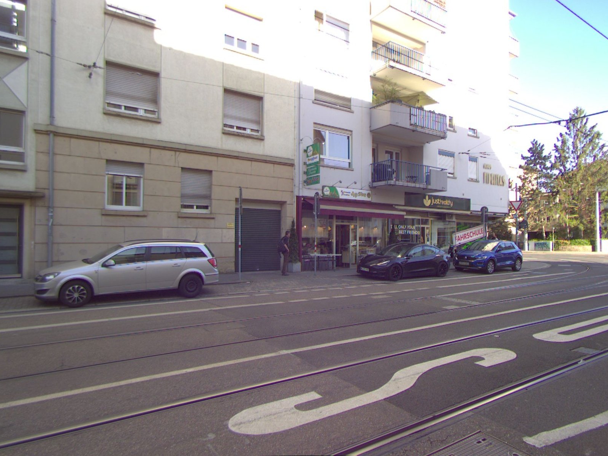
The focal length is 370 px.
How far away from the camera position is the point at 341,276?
47.3 ft

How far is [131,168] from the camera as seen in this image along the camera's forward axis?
1332 centimetres

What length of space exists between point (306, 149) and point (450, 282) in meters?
8.23

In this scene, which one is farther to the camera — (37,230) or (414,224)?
(414,224)

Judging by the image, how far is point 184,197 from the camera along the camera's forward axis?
14316mm

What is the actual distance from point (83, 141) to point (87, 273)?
17.9ft

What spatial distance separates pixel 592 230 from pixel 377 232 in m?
48.2

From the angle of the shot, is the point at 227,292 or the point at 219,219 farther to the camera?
the point at 219,219

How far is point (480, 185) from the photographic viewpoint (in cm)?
2444

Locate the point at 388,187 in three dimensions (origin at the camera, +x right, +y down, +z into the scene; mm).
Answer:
(4483, -2055, 19875)

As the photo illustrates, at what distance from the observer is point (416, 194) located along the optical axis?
833 inches

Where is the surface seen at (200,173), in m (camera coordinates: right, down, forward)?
(-4.02, -2.05, 14.63)

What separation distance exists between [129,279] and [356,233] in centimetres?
1213

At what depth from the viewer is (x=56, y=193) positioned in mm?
11951

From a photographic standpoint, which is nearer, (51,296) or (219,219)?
(51,296)

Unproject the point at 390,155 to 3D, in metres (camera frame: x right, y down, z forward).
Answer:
(5.06, -4.03, 21.73)

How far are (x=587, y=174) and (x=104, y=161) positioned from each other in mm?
72012

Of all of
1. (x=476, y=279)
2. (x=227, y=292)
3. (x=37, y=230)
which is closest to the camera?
(x=227, y=292)

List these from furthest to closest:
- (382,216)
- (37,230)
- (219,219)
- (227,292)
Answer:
1. (382,216)
2. (219,219)
3. (37,230)
4. (227,292)

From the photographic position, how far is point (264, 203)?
1628cm

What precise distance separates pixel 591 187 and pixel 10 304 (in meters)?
74.8

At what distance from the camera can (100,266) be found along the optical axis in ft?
30.0

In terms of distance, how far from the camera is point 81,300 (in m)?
8.98
